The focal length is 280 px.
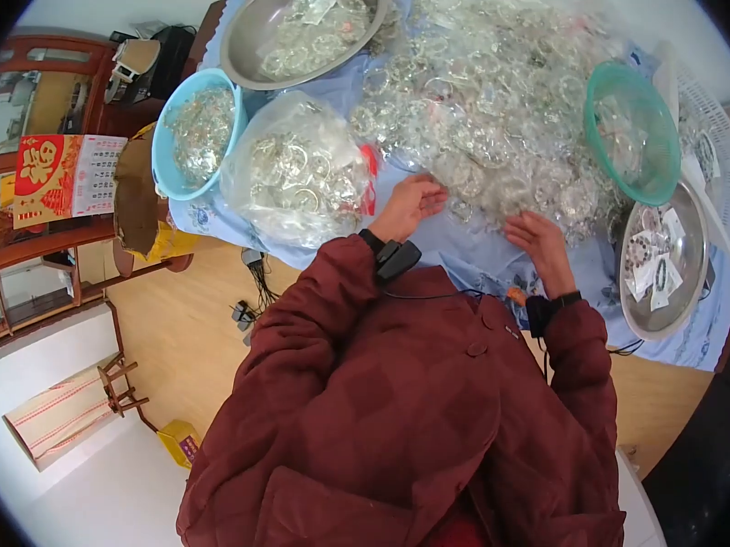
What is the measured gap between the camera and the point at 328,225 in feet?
1.793

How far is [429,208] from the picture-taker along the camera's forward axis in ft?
1.531

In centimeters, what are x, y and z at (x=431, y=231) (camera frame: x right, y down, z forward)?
(12.6, -8.0, 51.5)

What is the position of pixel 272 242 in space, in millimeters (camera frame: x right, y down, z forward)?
(-210, -71, 612)

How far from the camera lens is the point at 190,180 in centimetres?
55.6

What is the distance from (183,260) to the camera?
155.4 centimetres

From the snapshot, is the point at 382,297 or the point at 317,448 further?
the point at 382,297

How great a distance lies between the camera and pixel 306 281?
365 mm

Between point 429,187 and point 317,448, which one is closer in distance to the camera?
point 317,448

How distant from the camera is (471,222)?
49.2 centimetres

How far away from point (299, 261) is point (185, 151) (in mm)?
402

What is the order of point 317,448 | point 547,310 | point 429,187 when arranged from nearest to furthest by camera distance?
point 317,448, point 547,310, point 429,187

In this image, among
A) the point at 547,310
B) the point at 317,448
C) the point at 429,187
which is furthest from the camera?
the point at 429,187

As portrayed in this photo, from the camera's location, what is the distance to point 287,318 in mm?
331

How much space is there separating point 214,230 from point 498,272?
0.662 m

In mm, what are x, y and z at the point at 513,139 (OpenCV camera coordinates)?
(251, -226, 384)

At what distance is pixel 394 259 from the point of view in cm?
36.1

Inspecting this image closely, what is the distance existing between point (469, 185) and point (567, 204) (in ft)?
0.633

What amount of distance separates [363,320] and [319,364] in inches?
4.34

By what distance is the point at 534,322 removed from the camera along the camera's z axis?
0.382 meters

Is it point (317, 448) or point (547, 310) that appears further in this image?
point (547, 310)

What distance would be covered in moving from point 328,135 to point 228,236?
1.153 ft

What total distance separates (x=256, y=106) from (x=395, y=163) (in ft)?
0.946
